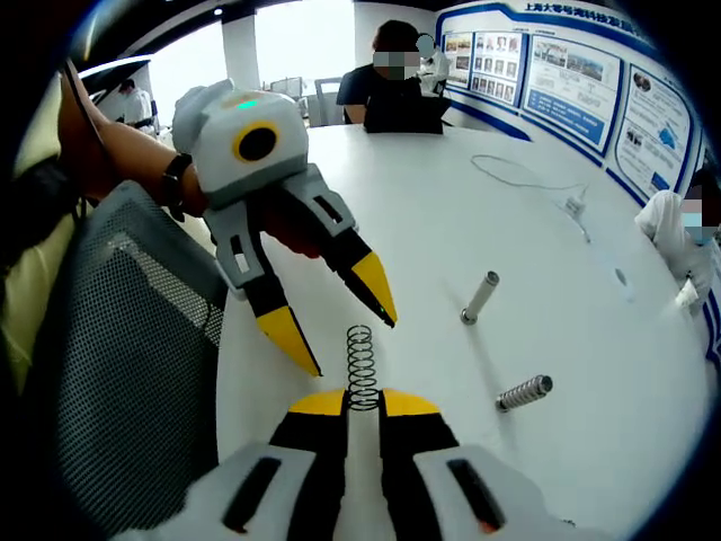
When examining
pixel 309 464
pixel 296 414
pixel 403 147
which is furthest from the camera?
pixel 403 147

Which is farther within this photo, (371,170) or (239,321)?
(371,170)

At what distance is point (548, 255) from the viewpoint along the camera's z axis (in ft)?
0.840

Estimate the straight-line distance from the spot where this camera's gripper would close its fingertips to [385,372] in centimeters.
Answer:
4.9

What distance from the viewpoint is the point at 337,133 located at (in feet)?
1.813

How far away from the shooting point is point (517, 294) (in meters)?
0.215

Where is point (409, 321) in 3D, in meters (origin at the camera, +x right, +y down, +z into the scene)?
(0.038, 0.037, 0.199)

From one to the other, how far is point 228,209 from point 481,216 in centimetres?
30.9

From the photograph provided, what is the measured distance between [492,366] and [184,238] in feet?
1.024

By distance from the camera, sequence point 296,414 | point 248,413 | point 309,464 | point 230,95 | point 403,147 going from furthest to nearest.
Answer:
point 403,147
point 248,413
point 230,95
point 296,414
point 309,464

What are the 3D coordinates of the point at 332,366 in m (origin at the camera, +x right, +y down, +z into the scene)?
(-0.025, 0.069, 0.174)

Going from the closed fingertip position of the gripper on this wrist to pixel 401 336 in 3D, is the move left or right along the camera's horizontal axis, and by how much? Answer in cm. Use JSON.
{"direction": "right", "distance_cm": 2.6}

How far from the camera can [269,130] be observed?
0.104 metres

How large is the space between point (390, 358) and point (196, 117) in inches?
8.48

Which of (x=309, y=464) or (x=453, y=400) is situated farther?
(x=453, y=400)

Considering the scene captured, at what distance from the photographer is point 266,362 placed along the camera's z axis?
174 mm

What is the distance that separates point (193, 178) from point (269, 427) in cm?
20.6

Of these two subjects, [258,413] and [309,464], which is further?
[258,413]

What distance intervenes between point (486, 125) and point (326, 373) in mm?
3604

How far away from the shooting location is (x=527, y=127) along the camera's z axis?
1780 mm

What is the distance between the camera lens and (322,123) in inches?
44.73

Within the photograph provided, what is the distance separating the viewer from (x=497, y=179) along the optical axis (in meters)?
0.390

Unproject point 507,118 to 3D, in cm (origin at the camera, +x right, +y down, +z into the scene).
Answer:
(175.3, -195.7, 203.1)

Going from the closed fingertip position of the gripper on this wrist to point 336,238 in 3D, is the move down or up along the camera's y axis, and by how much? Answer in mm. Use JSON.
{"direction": "up", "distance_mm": 87}

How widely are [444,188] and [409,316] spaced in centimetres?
24.6

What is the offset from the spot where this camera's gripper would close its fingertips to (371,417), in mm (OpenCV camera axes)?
(1, 38, 23)

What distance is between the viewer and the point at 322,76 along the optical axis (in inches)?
114.82
